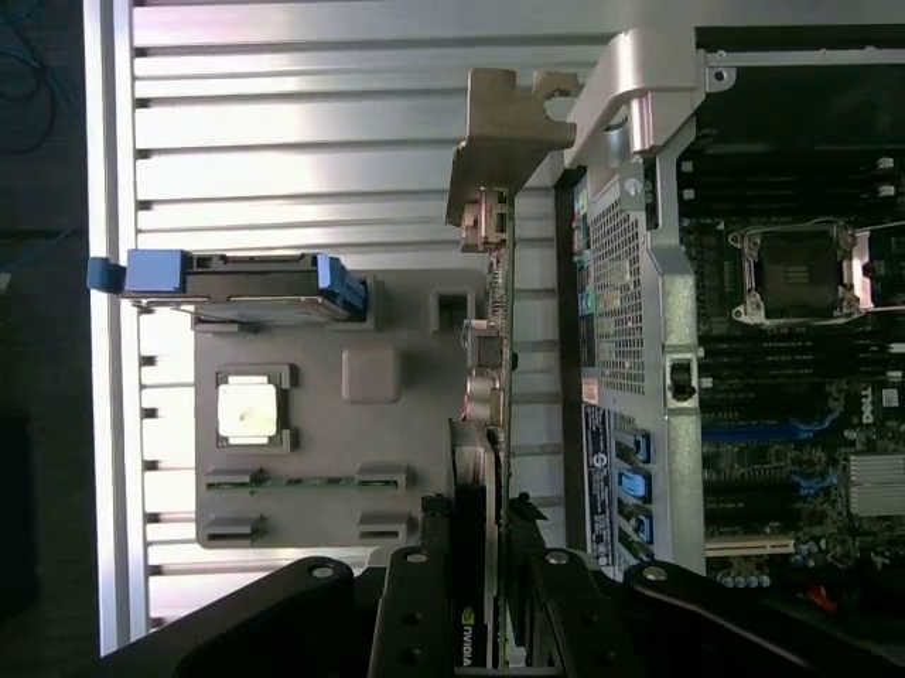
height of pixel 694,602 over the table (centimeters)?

Its height is 32.4 centimetres.

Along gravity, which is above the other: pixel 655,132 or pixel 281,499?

It's pixel 655,132.

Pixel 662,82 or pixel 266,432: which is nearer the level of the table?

It's pixel 266,432.

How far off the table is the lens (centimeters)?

It's 41.7 centimetres up.

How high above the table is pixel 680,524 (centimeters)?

Its height is 15.4 centimetres.

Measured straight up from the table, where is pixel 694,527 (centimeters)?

It's 15.4 centimetres up.

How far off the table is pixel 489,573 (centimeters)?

Its height is 28.2 centimetres.

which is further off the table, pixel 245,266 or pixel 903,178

Pixel 245,266 is higher.

